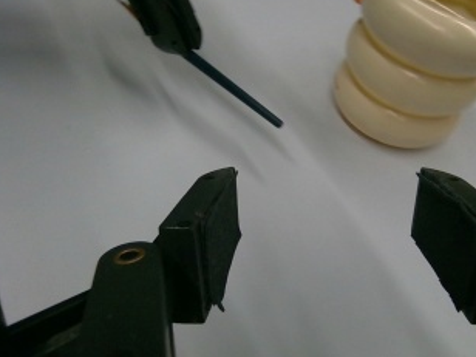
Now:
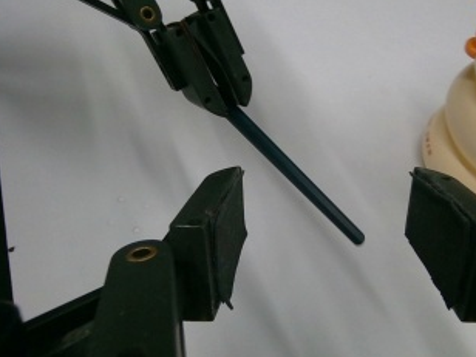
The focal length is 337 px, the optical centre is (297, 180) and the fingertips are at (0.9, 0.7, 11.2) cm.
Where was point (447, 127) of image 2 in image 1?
[349, 68]
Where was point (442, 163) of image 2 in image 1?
[348, 96]
